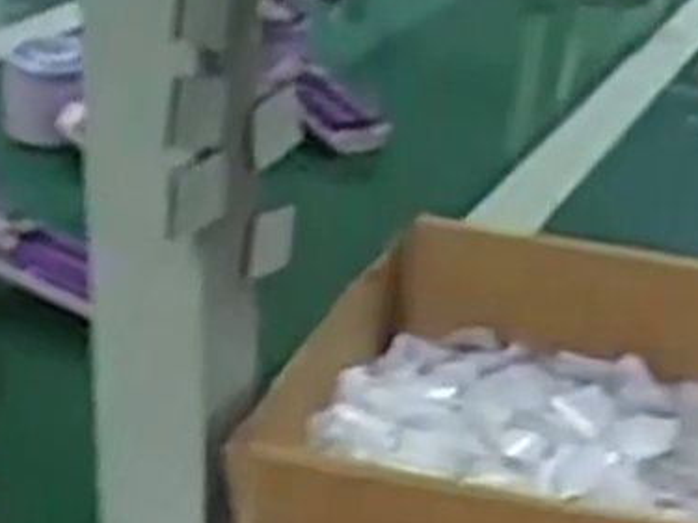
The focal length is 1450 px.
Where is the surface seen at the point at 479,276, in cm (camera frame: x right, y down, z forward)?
(5.3, 0.6, 59.4)

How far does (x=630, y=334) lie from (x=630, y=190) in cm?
48.2

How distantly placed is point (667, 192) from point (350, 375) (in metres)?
0.59

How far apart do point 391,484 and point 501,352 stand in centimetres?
18.2

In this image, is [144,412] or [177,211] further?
[144,412]

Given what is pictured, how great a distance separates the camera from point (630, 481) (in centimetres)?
54.0

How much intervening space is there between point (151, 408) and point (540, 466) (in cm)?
15.4

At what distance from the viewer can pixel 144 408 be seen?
0.48 metres

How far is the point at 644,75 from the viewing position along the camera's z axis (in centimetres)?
116.6

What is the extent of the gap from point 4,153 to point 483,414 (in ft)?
1.56

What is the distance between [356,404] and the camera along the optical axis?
1.825 ft

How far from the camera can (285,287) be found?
112.3 centimetres

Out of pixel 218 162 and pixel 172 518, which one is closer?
pixel 218 162

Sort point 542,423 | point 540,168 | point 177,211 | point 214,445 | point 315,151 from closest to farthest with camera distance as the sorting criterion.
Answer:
point 177,211 < point 214,445 < point 542,423 < point 315,151 < point 540,168

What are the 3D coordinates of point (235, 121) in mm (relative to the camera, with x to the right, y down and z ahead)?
(-34, -42, 446)

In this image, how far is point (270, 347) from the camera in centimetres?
119.0

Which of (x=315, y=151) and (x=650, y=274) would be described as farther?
(x=315, y=151)

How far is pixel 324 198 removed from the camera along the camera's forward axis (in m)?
1.00

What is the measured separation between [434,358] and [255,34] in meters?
0.20

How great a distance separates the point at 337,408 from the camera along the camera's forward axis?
0.55 meters

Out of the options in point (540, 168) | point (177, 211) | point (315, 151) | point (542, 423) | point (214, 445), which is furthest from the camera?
point (540, 168)

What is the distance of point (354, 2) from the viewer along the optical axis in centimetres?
137.4

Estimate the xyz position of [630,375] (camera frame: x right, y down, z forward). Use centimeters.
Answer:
(11.8, 4.7, 60.3)
